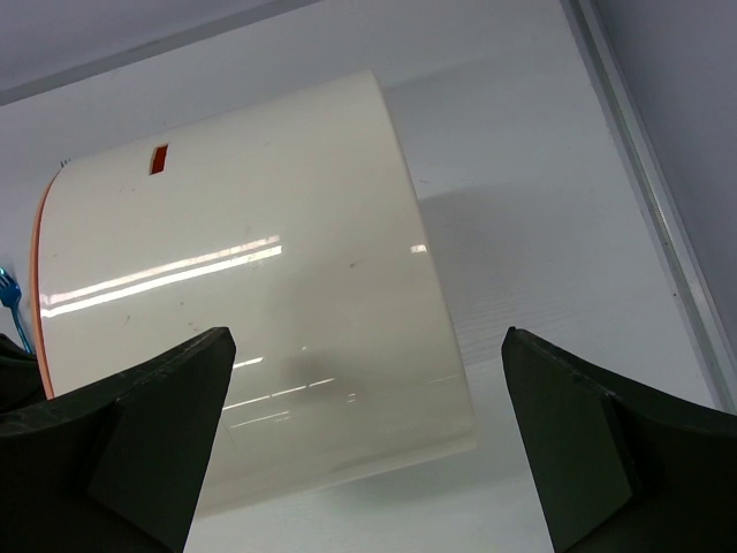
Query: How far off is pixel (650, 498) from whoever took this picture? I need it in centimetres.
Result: Depth: 7.0 cm.
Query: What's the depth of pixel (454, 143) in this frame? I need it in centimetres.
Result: Close to 43.7 cm.
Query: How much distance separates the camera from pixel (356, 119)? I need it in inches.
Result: Estimated at 7.6 in.
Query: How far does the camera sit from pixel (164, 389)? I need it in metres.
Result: Its depth is about 0.101 m.
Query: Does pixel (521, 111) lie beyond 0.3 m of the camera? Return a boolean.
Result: true
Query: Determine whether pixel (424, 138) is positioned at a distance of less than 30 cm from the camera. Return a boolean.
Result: false
